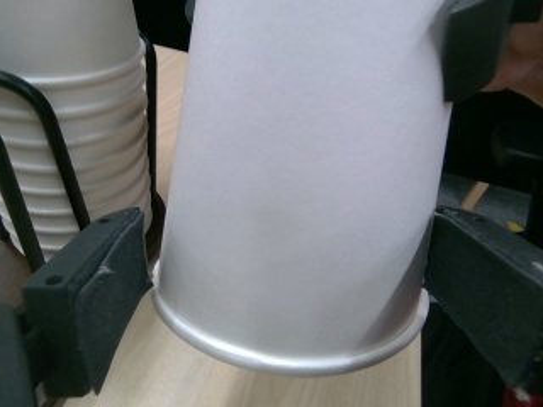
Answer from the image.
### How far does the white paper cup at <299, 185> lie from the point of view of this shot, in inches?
2.9 inches

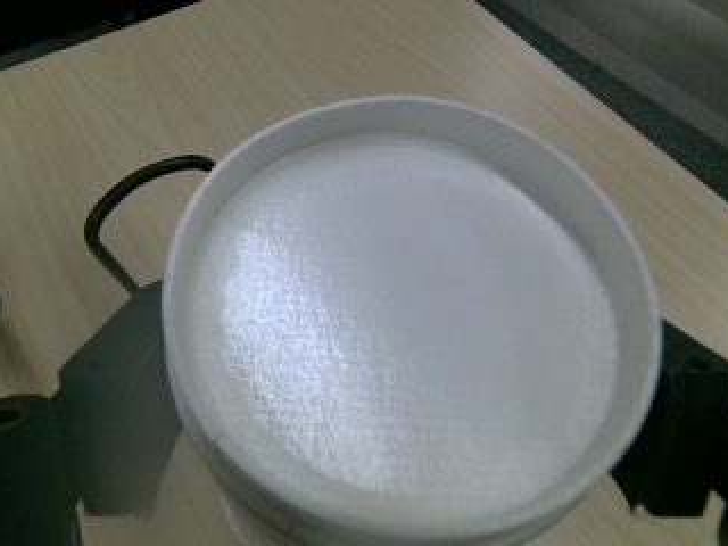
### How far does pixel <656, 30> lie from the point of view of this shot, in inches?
57.7 inches

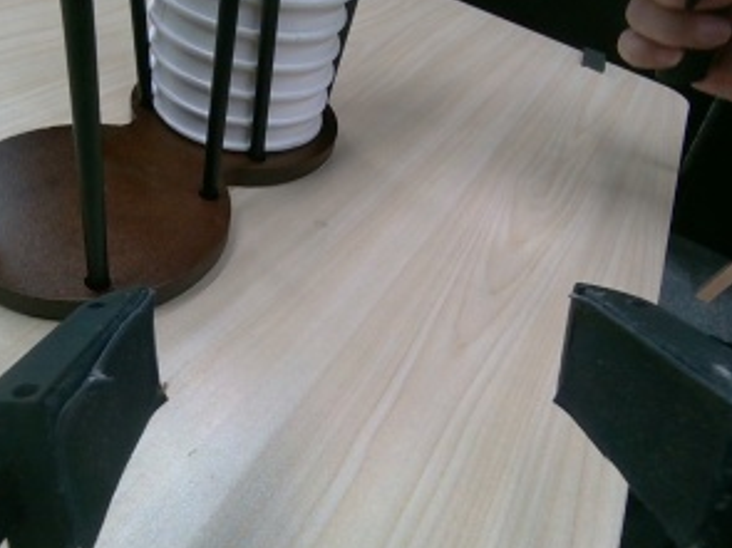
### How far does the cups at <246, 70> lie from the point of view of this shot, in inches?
8.6 inches

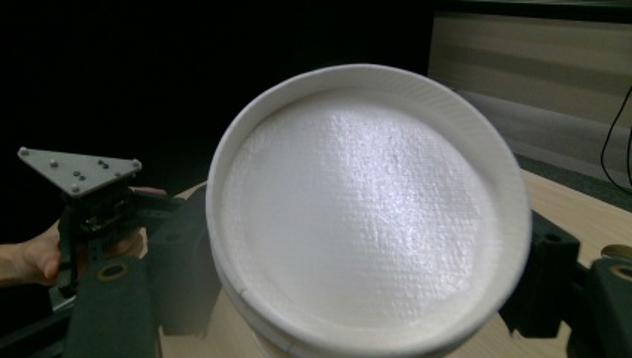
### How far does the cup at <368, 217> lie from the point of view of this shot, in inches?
3.2 inches

